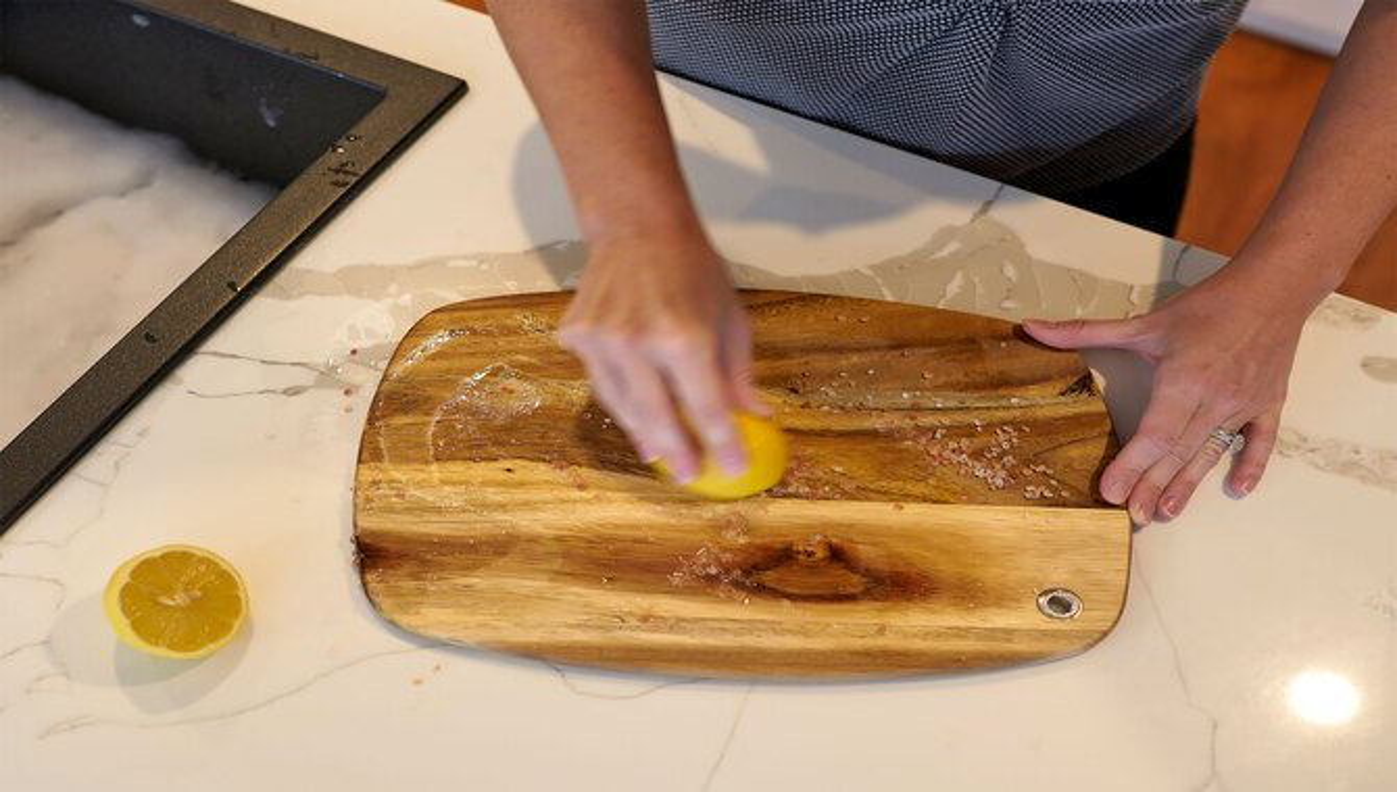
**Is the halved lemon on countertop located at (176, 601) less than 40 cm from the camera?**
no

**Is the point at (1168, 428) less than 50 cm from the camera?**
no

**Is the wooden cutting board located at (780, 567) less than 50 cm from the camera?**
no

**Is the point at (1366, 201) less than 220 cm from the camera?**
yes

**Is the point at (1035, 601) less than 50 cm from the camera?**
no

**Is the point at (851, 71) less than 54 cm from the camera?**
no

